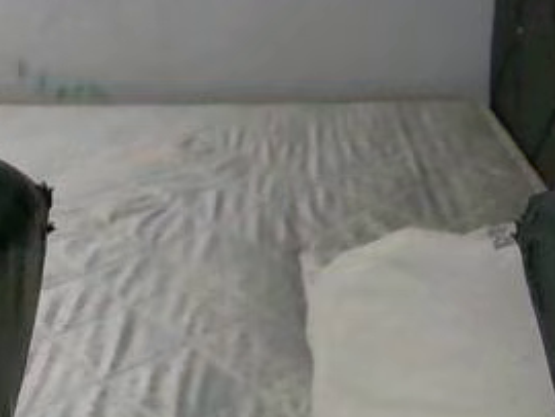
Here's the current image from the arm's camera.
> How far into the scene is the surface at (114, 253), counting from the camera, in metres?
0.95 m
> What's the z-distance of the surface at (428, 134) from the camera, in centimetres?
125 cm
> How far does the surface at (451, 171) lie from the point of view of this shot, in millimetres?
1136 mm
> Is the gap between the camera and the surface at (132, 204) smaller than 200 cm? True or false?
true
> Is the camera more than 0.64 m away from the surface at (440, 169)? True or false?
true
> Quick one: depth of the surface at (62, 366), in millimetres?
763 mm
